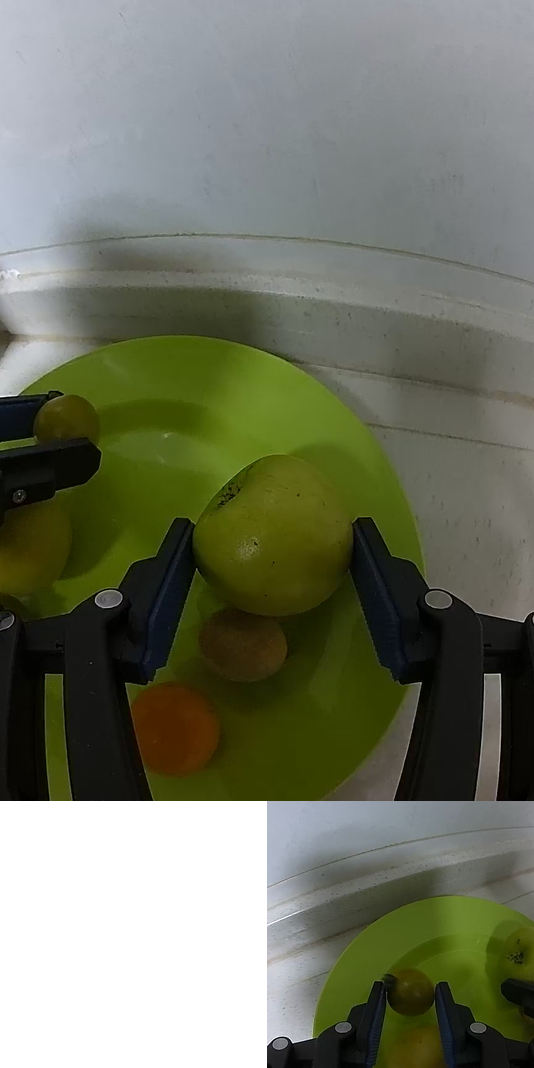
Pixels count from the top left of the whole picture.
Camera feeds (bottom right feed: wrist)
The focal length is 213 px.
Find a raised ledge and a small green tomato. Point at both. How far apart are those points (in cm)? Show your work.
Raised ledge: pixel (344, 913), depth ≈ 15.8 cm
Small green tomato: pixel (411, 992), depth ≈ 10.5 cm
Offset across the image ≈ 6.9 cm
Depth offset = 15.8 − 10.5 = 5.3 cm
Straight-line distance = √(offset across the image² + depth offset²) = √(6.9² + 5.3²) = 8.7 cm
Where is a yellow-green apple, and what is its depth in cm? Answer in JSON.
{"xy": [417, 1066], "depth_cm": 8.3}
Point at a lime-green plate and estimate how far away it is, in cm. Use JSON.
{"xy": [358, 969], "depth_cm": 14.2}
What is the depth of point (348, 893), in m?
0.14
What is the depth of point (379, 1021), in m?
0.09
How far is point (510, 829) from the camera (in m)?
0.18
